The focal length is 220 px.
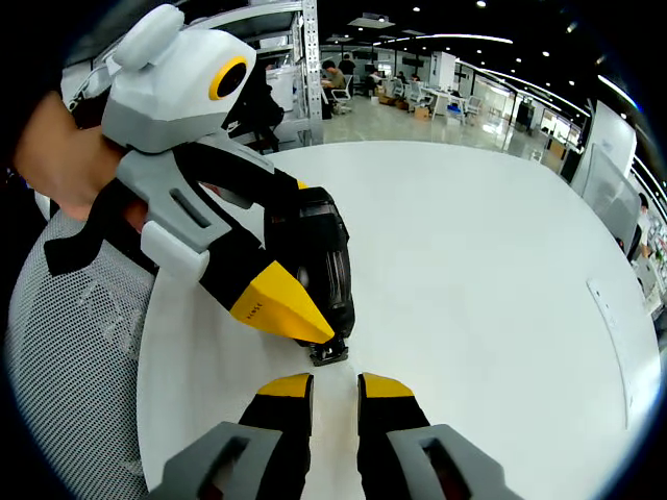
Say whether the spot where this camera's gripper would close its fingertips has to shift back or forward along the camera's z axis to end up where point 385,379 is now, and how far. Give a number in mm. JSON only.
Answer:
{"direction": "back", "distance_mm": 33}

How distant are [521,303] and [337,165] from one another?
12.75 inches

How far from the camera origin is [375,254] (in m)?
0.200

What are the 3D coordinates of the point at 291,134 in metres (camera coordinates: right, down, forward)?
(-0.230, -0.654, 0.956)

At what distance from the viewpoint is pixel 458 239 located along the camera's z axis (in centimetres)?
21.0

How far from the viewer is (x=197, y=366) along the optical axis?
0.137m

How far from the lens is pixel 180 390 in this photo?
122 millimetres

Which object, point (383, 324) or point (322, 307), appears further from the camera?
point (383, 324)

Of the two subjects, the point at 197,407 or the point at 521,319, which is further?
the point at 521,319

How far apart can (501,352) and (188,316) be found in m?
0.274

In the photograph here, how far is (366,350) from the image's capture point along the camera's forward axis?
14.6cm

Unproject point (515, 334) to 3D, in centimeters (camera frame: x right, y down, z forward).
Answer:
(15.7, 6.2, 13.9)

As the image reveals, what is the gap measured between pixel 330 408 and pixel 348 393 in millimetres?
16

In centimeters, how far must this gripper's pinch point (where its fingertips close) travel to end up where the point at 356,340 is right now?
2.9

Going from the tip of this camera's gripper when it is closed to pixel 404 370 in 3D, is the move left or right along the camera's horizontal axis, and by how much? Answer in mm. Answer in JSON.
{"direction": "right", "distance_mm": 43}

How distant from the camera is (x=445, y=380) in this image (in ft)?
0.416

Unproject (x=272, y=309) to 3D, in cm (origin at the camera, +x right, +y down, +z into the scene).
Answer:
(-2.7, 1.9, 8.9)

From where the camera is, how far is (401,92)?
10.706 feet

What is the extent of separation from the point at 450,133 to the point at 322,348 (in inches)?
148.64

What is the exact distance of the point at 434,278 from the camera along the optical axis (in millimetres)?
181

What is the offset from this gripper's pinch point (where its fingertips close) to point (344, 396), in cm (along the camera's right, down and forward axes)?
(0.1, 2.5, 0.1)

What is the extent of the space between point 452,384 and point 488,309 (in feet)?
0.248

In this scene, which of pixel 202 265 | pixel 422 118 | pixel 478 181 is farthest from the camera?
pixel 422 118

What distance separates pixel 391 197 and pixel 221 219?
215 millimetres

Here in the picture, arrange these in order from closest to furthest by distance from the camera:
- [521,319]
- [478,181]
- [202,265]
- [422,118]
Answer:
1. [202,265]
2. [521,319]
3. [478,181]
4. [422,118]

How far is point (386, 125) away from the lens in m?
2.802

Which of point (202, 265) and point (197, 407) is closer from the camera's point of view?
point (202, 265)
